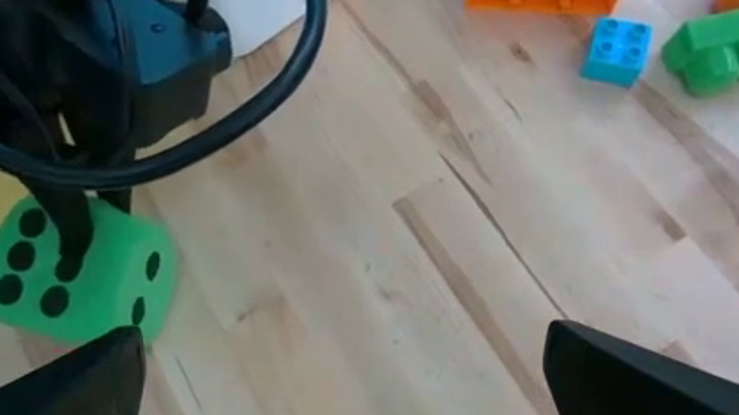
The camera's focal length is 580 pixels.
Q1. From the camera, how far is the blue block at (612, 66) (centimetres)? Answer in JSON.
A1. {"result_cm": 35}

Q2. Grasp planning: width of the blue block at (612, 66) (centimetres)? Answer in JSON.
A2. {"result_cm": 3}

